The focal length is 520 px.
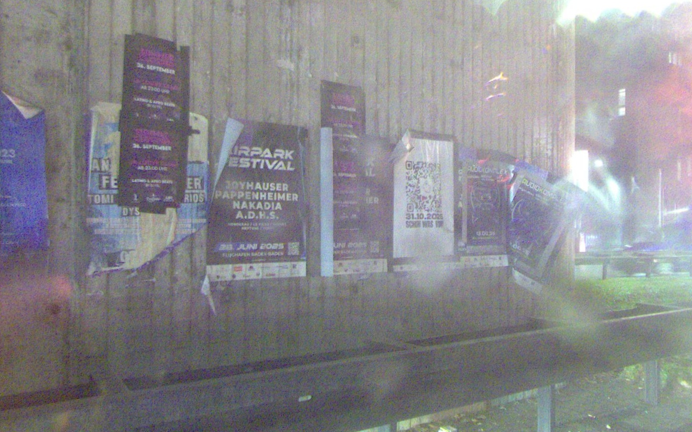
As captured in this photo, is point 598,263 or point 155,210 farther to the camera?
point 598,263

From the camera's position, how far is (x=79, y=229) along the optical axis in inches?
90.9

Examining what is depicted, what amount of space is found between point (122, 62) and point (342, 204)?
1429 mm

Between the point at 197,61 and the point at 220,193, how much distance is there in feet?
2.18

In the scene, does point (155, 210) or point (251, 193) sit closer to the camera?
point (155, 210)

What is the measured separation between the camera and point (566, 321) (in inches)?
280

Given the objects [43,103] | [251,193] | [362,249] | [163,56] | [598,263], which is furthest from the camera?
[598,263]

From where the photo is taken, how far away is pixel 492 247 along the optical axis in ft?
12.9

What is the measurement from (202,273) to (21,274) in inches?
32.0

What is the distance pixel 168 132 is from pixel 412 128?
161 cm

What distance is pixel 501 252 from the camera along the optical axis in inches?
157

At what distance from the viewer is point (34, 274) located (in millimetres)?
2225

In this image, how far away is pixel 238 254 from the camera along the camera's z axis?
2.77 m

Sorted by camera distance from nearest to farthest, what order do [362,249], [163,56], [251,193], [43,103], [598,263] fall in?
[43,103] → [163,56] → [251,193] → [362,249] → [598,263]

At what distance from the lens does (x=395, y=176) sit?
341 cm

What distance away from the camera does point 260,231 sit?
9.33 feet

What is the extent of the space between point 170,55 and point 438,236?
207cm

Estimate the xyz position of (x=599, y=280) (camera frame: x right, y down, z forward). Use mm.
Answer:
(5466, 1342, 11455)

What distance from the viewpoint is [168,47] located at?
2.48 meters

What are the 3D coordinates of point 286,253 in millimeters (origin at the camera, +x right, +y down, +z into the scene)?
(-339, 208, 2941)

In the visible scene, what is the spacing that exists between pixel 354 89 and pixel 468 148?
1.05 meters

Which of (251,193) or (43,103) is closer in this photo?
(43,103)

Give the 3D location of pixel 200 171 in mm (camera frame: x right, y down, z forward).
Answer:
(-761, -226, 2672)
